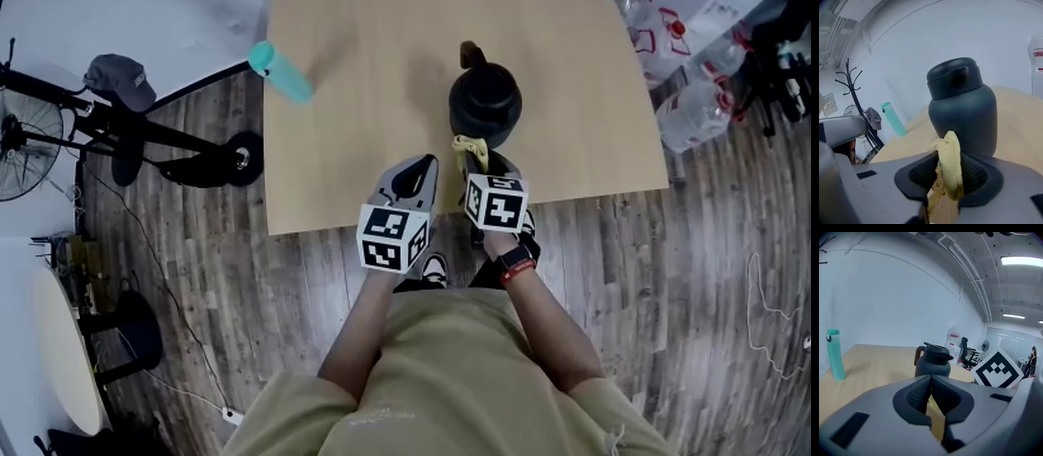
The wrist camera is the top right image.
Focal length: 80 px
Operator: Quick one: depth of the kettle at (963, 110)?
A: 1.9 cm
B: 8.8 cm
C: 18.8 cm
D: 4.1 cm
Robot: B
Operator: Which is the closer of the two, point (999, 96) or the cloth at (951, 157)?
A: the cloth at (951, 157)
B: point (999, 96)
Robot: A
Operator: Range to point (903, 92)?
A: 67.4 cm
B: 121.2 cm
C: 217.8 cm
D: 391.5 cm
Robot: B
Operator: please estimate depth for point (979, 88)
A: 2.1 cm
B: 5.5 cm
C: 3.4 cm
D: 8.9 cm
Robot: D
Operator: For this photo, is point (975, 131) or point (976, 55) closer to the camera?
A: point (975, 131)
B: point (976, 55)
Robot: A
